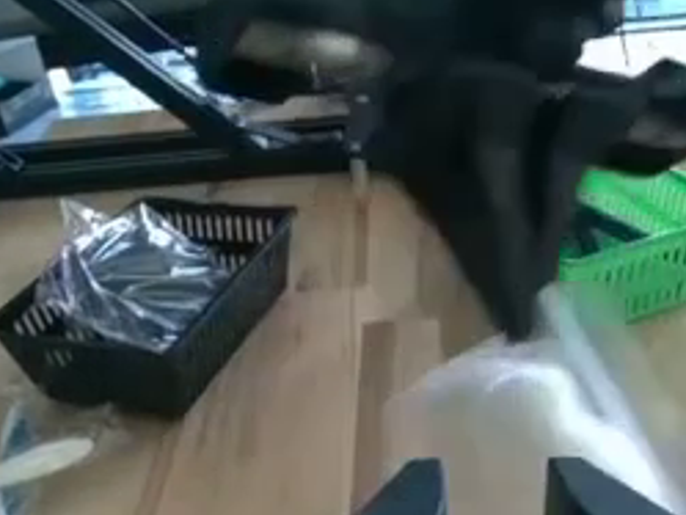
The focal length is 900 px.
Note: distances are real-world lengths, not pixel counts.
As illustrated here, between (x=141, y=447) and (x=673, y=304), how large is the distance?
0.29 metres

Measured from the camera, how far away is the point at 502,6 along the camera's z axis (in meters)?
0.27

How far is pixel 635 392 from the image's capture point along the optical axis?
0.42 meters

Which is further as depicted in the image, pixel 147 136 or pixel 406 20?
pixel 147 136

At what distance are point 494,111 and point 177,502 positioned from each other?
24.0cm

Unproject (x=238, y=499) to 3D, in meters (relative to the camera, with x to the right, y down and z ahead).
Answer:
(-0.046, 0.109, 0.397)

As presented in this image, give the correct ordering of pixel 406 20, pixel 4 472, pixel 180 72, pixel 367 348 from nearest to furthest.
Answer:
pixel 406 20 → pixel 4 472 → pixel 367 348 → pixel 180 72

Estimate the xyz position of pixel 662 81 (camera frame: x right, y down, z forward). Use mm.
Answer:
(111, -61, 304)

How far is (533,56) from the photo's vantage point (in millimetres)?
269

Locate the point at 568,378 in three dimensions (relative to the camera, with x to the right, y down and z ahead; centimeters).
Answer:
(6.6, 3.6, 25.4)

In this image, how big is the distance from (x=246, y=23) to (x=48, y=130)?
2.008 feet

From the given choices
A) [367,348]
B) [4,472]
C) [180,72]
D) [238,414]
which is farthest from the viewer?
[180,72]

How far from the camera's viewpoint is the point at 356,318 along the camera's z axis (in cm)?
51.6

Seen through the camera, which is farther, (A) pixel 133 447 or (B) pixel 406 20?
(A) pixel 133 447

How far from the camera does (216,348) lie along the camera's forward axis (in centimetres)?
47.0

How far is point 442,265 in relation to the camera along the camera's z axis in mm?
558

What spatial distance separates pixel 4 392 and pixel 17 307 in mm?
59

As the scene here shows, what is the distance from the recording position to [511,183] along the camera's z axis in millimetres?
259

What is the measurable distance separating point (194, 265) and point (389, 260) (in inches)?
5.49

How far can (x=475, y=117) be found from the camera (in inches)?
10.16

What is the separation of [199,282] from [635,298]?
23.1cm

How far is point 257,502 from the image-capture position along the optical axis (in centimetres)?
39.4

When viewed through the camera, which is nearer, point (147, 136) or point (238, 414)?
point (238, 414)
